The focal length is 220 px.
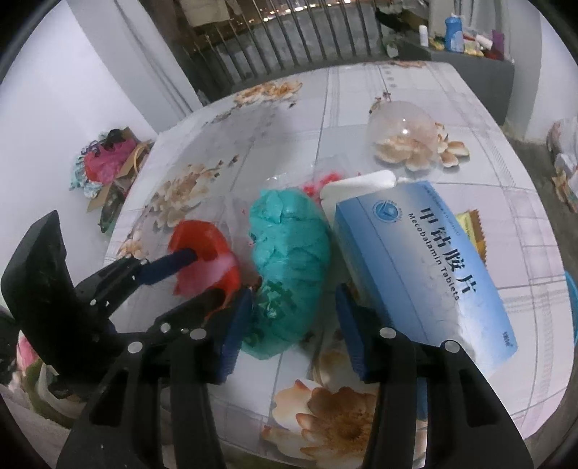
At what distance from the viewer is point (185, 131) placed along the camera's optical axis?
41.4 centimetres

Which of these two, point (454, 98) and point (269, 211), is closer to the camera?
point (269, 211)

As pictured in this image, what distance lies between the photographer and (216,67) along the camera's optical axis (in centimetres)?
175.1

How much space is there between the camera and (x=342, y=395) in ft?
0.36

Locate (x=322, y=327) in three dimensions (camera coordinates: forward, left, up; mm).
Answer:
(141, -18, -61)

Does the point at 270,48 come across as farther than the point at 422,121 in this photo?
Yes

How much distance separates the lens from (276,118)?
30.2 centimetres

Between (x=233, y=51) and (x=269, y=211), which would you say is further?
(x=233, y=51)

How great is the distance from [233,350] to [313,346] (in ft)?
0.24

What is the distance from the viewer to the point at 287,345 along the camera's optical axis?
112 millimetres

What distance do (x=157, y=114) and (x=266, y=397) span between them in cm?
142.2

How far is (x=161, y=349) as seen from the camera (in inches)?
2.66

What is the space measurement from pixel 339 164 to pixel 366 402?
0.21 metres

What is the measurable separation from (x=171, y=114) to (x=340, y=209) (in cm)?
142.5

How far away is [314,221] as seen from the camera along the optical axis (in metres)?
0.14

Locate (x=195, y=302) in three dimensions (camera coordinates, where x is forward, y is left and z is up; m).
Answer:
(0.130, 0.065, -0.042)

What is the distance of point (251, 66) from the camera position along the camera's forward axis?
5.910ft

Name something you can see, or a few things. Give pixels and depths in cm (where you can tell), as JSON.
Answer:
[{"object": "crumpled teal bag", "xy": [289, 245], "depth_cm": 12.6}, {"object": "blue tablet box", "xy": [415, 260], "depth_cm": 10.1}, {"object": "clear plastic dome", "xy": [401, 126]}, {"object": "blue bin", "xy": [573, 289]}, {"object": "yellow wrapper", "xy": [470, 224], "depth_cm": 13.8}]
